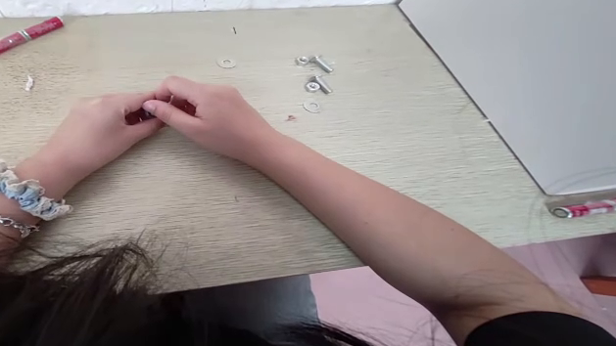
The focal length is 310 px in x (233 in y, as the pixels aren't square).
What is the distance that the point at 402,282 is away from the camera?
10.93 inches

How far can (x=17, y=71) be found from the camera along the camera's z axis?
23.4cm

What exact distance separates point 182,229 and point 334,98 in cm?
24.9

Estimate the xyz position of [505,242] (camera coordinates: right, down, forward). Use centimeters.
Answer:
(16.4, 8.0, 37.5)

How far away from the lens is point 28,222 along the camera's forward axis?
0.567 ft

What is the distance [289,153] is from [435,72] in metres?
0.288

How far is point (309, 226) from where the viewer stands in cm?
29.7

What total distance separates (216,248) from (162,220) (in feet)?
0.180

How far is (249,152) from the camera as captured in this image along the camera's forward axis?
24.8cm

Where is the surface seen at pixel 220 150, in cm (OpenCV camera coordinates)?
(-6.7, -2.4, 24.7)

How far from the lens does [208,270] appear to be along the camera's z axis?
245 mm

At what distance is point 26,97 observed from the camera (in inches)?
9.02

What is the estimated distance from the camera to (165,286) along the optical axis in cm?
22.6

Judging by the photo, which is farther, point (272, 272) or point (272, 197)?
point (272, 197)

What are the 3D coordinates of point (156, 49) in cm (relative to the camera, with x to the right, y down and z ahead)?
(-16.0, -18.4, 30.7)

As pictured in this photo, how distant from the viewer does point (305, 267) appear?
280 millimetres

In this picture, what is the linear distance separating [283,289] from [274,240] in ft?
0.717

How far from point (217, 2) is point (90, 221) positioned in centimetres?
36.7

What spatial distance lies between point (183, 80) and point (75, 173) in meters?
0.130
